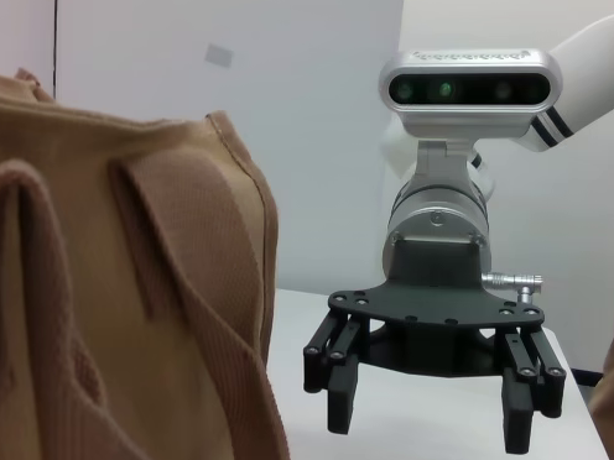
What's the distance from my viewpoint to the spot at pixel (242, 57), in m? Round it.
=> 1.0
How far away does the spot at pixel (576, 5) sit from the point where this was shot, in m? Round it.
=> 1.9
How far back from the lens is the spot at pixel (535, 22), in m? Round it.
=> 1.9
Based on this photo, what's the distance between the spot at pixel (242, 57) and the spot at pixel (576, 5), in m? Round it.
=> 1.2
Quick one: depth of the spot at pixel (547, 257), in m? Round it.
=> 2.1
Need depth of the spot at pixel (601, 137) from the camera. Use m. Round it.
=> 2.0
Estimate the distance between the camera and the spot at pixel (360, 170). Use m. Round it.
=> 1.0
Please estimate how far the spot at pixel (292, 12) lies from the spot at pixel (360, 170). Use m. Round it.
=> 0.2
